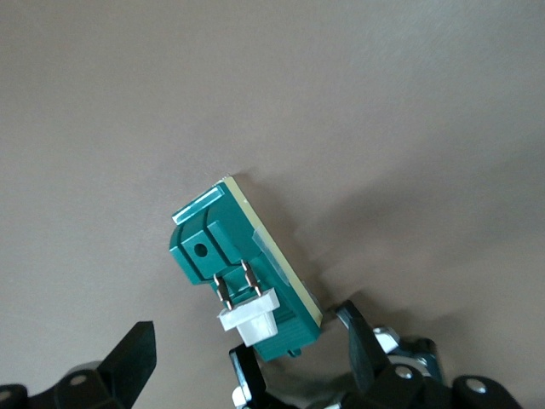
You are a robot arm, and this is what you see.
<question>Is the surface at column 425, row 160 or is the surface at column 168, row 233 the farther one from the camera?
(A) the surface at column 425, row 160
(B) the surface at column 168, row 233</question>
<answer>B</answer>
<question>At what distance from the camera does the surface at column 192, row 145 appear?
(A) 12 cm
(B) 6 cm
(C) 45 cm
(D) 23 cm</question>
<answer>D</answer>
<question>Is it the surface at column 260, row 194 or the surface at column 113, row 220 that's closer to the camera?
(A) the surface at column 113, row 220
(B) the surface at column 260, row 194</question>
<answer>B</answer>
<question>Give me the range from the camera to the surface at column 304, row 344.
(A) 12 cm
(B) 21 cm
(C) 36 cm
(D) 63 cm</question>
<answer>B</answer>
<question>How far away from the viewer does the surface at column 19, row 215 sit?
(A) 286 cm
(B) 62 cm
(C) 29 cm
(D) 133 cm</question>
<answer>C</answer>
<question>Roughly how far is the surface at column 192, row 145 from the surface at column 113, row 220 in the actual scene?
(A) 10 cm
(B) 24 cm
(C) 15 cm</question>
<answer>A</answer>
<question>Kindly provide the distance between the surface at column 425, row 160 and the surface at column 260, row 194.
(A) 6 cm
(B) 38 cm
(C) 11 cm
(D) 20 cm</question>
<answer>C</answer>
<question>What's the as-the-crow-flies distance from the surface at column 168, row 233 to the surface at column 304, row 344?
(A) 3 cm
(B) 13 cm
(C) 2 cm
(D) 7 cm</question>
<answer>B</answer>
